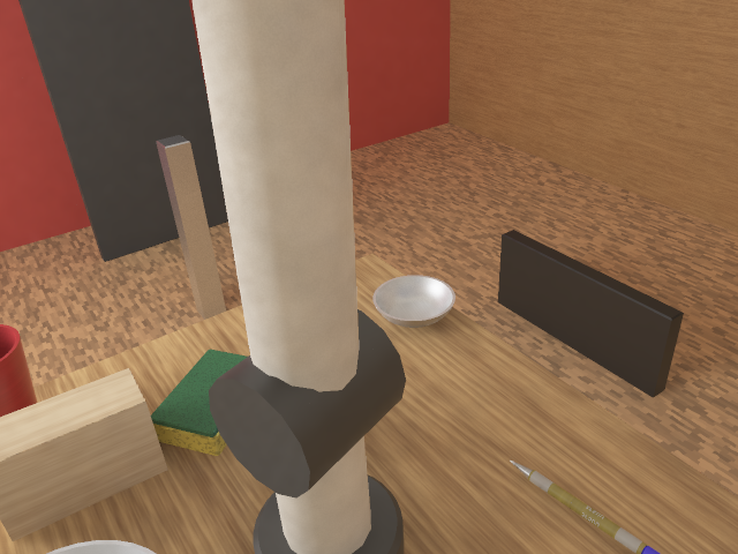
From where the picture was taken, the block seen at 75,453 is about 19 in away.
In camera coordinates, the bowl seen at 414,300 has a depth of 28 in.
Looking through the camera, point 338,162 is about 11 in away.
The range from the camera to point 551,291 is 78 in.
Of point 141,417 and point 174,286, the one in front from the camera's view is point 141,417.
